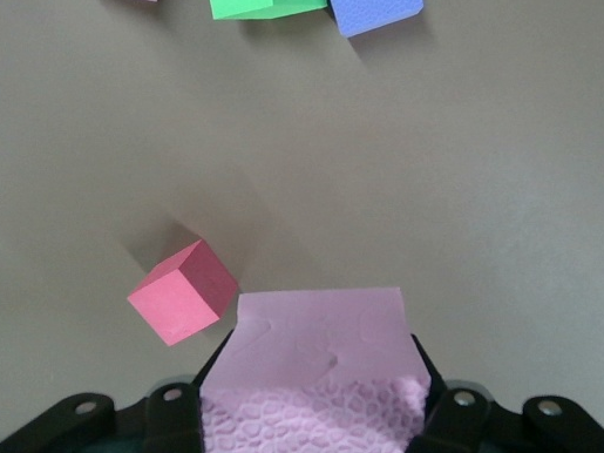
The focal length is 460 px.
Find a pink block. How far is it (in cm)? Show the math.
Location: (185, 295)
Edge pixels: (148, 323), (221, 265)
Size in the image = √((221 − 148)² + (323 − 265)²) = 93 px
True size ≈ 8.0 cm
Distance = focal length × true size / size in the image = 460 × 8.0 / 93 = 39.6 cm
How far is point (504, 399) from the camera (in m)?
0.48
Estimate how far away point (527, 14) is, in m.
0.36
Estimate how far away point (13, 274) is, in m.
0.46
